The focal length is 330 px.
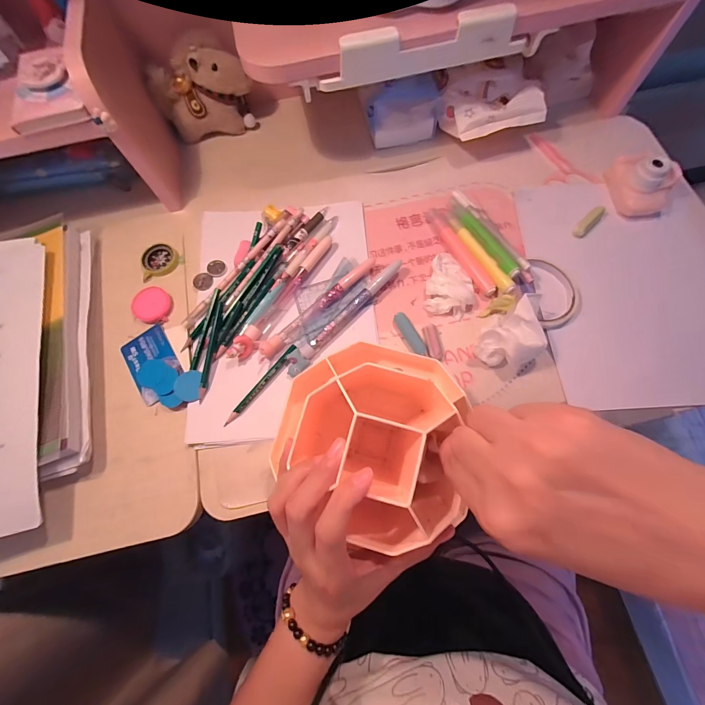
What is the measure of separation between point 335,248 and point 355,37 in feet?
0.67

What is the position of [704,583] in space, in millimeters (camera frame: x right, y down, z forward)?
(127, 83, 117)

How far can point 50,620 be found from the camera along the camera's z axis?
0.43m

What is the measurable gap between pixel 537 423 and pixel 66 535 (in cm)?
43.9

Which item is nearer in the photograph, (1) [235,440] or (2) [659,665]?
(1) [235,440]

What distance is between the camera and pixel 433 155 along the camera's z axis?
46.1 centimetres

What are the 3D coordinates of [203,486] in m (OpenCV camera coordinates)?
(-0.153, 0.138, 0.336)

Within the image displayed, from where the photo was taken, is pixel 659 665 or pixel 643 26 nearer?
pixel 643 26

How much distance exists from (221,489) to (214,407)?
0.09 meters

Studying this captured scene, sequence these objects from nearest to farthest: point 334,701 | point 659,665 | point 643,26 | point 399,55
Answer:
point 334,701, point 399,55, point 643,26, point 659,665

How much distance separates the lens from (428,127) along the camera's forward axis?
17.81 inches

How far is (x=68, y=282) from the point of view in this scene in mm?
383

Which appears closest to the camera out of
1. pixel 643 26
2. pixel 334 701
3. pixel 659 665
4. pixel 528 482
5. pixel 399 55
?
pixel 528 482

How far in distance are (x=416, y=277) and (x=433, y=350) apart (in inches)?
3.88

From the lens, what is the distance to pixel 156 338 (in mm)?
385

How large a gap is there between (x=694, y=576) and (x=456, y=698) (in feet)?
0.78

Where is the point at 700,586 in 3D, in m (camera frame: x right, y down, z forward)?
(0.126, 0.084, 0.117)

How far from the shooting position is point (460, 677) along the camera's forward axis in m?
0.26

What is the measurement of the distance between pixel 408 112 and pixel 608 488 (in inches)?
18.88

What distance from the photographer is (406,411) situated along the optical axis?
32.9 cm

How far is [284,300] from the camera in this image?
1.275 ft

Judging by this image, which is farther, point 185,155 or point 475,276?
point 185,155

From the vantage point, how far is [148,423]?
1.171 feet
